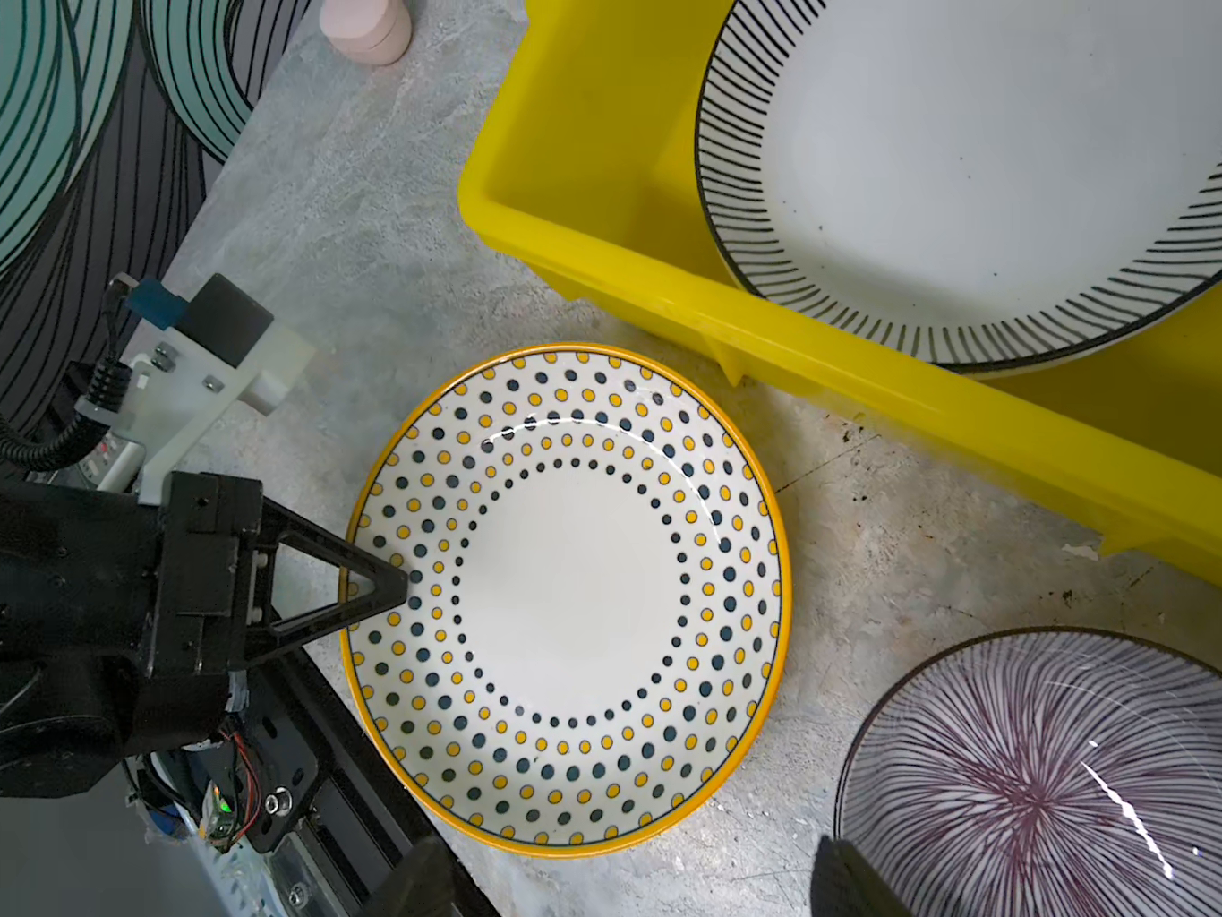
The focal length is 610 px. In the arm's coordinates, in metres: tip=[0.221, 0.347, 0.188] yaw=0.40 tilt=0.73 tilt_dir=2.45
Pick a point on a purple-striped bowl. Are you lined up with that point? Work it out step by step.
Purple-striped bowl: pixel (1120, 856)
Spot straight below the gripper: (782, 721)
Offset right in the picture: about 0.101 m
Offset up in the picture: about -0.028 m
Picture right, in the arm's axes = (cos(yaw), sin(yaw)) = (cos(0.40), sin(0.40)) = (0.921, 0.389)
Picture up, in the arm's axes = (-sin(yaw), cos(yaw)) = (-0.389, 0.921)
Move = offset right * picture right + offset up * picture up = 0.101 * (0.921, 0.389) + (-0.028) * (-0.389, 0.921) = (0.104, 0.014) m
Goal = tip + move = (0.221, 0.347) + (0.104, 0.014) = (0.325, 0.361) m
Length of the move = sqrt(0.104^2 + 0.014^2) = 0.105 m
Lined up (within 0.02 m)? 0.105 >= 0.02, so no
